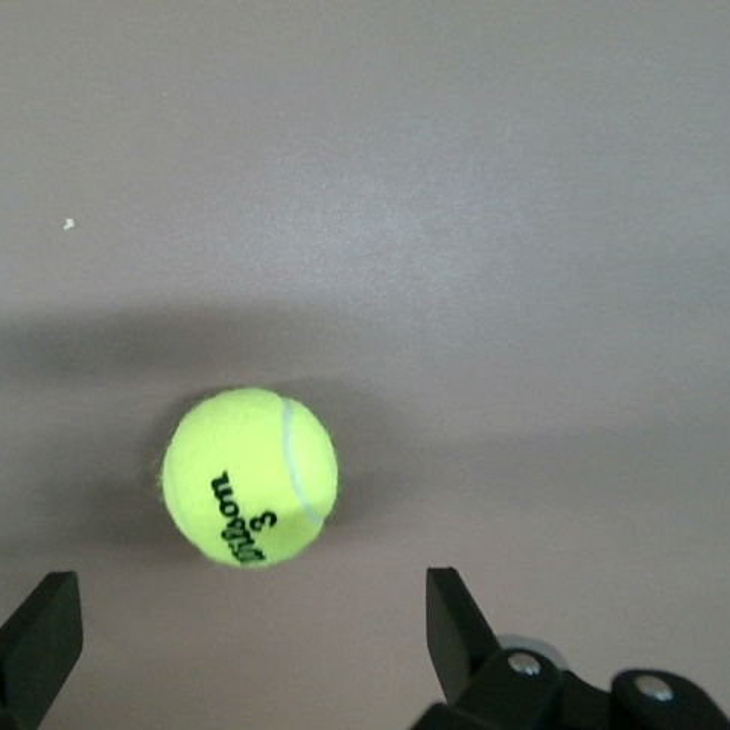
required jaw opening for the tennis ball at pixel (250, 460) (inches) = 2.5
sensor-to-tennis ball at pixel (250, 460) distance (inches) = 8.1
